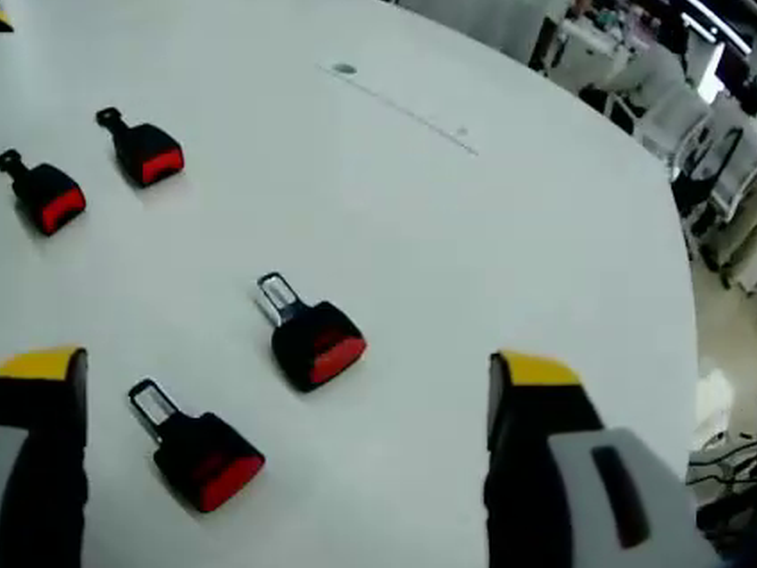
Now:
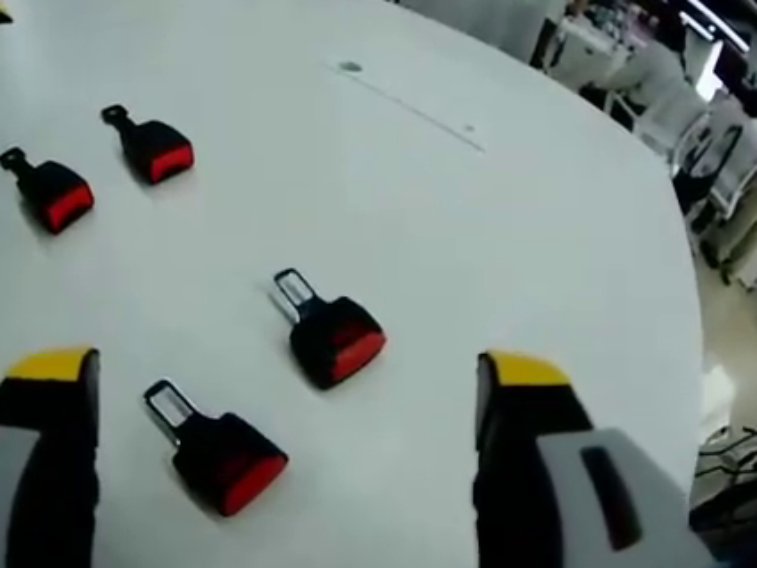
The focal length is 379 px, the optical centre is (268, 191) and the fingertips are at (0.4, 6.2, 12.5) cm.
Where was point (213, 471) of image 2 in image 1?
[190, 468]
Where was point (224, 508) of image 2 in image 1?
[201, 504]
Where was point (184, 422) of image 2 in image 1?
[166, 420]
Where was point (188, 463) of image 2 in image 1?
[168, 461]
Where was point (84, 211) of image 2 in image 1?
[77, 214]
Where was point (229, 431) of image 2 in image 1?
[208, 430]
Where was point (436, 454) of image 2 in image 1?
[417, 458]
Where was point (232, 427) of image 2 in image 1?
[212, 427]
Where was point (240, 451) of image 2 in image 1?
[217, 449]
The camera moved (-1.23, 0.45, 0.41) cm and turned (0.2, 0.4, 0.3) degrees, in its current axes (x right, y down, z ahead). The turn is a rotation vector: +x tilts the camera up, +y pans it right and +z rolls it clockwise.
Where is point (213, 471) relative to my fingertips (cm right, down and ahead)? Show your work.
Match in image 1: (190, 468)
Lens distortion: too large to triangulate
Estimated depth ≈ 15.2 cm
Right of the camera ≈ -2.8 cm
Down from the camera ≈ 14.2 cm
From the fingertips = (right, down, depth) - fingertips = (-2.8, 14.2, 15.2) - (0.4, 6.2, 12.5) = (-3.2, 8.0, 2.7) cm
If I closed now, would that point be between the fingertips? no
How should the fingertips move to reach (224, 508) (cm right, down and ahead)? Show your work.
Match in image 1: (201, 504)
Lens distortion: too large to triangulate
Estimated depth ≈ 14.1 cm
Right of the camera ≈ -2.3 cm
Down from the camera ≈ 16.1 cm
From the fingertips = (right, down, depth) - fingertips = (-2.3, 16.1, 14.1) - (0.4, 6.2, 12.5) = (-2.7, 9.9, 1.6) cm
If I closed now, would that point be between the fingertips? no
